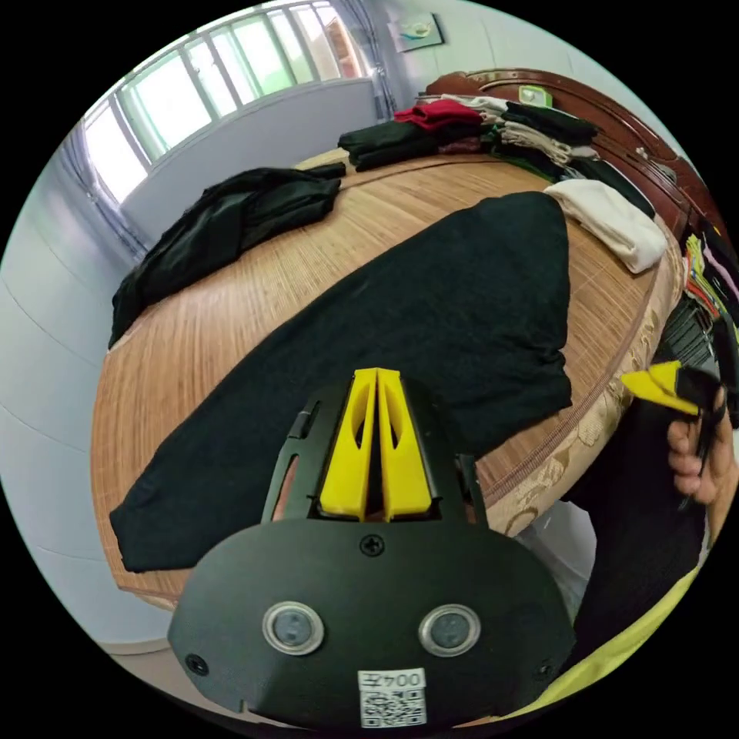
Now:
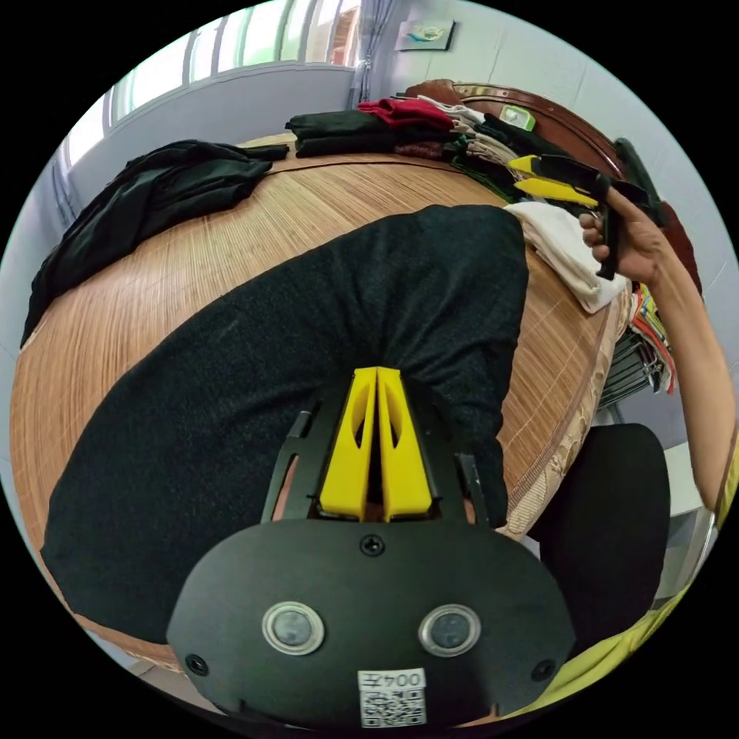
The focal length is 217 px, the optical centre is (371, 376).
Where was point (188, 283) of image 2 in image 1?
[309, 276]
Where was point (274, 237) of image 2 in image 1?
[369, 238]
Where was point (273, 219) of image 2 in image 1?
[362, 225]
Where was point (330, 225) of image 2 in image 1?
[410, 225]
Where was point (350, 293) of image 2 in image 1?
[443, 268]
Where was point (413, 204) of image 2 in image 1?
[469, 199]
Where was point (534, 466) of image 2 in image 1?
[595, 389]
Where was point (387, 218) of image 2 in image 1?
[452, 214]
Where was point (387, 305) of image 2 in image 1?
[469, 273]
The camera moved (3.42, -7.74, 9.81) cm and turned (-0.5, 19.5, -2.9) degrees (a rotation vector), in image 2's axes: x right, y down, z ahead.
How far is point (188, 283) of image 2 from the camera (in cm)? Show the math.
In image 1: (309, 276)
Lens distortion: too large to triangulate
Estimated depth ≈ 24.2 cm
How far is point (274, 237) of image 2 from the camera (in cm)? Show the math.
In image 1: (369, 238)
Lens distortion: too large to triangulate
Estimated depth ≈ 30.4 cm
